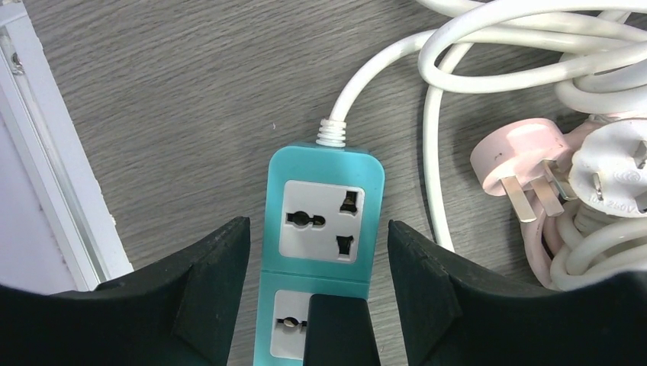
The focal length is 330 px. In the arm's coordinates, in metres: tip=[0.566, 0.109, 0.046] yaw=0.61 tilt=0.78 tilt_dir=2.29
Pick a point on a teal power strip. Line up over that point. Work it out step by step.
Teal power strip: at (329, 171)
Spot straight below the gripper: (317, 224)
Error right in the image ≈ 0.006 m
Error up in the image ≈ 0.025 m
Image right, in the arm's axes = (cos(yaw), sin(yaw)) = (cos(0.61), sin(0.61)) = (0.820, 0.573)
Image up, in the arm's axes = (-sin(yaw), cos(yaw)) = (-0.573, 0.820)
Move = error right × image right + error up × image up = 0.006 × (0.820, 0.573) + 0.025 × (-0.573, 0.820) = (-0.009, 0.024) m
New position = tip + move = (0.566, 0.109) + (-0.009, 0.024) = (0.557, 0.133) m
Distance to move = √((-0.009)² + 0.024²) = 0.026 m
Lined up to begin with (within 0.02 m)? 0.026 ≥ 0.02, so no
